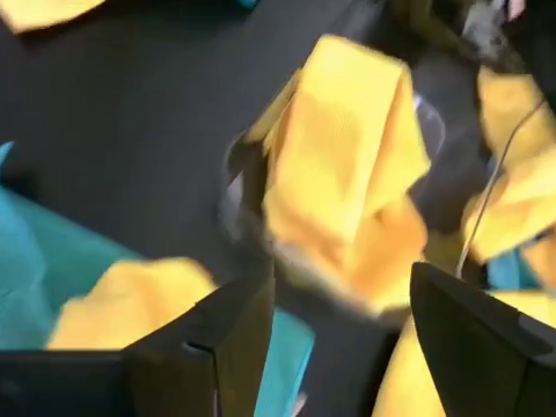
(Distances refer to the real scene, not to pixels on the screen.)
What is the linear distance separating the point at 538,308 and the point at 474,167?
0.498ft

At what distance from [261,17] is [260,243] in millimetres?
207

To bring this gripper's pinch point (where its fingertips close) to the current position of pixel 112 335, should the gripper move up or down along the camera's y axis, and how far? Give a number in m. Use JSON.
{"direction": "down", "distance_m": 0.041}

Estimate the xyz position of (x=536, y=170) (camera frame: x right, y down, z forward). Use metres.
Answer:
(0.236, -0.034, 0.319)

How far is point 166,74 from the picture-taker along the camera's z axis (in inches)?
11.93

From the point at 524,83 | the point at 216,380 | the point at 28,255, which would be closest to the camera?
the point at 216,380

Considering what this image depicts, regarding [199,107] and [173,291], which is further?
[199,107]

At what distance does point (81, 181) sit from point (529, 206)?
36.5 centimetres

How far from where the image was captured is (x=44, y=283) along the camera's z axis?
23.8 centimetres

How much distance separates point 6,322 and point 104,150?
0.404ft

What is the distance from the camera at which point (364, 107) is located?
22.4cm

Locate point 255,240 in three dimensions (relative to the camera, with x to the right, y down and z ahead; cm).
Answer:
(-1.7, 2.5, 29.1)

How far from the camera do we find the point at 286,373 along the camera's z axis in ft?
0.89

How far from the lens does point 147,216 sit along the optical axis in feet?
0.90

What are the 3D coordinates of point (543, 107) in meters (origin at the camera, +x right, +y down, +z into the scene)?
(0.142, -0.054, 0.187)

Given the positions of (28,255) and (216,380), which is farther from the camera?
(28,255)

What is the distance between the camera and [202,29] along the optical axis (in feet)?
1.06

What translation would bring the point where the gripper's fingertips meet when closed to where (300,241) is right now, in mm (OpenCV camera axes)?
(-6, 2, 132)

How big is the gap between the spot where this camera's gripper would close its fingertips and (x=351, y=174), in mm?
121

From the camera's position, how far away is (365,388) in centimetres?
29.1

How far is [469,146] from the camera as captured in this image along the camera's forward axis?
1.257 ft

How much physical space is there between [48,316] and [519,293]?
1.239 feet

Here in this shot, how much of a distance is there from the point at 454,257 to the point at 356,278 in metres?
0.17

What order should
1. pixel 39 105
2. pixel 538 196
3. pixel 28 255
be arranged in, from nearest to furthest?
1. pixel 28 255
2. pixel 39 105
3. pixel 538 196

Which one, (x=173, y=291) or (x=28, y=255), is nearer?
(x=28, y=255)

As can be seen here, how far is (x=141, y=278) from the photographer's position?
0.769 ft

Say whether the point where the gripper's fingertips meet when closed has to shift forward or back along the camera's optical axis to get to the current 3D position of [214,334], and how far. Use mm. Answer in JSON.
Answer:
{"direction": "back", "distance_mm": 44}
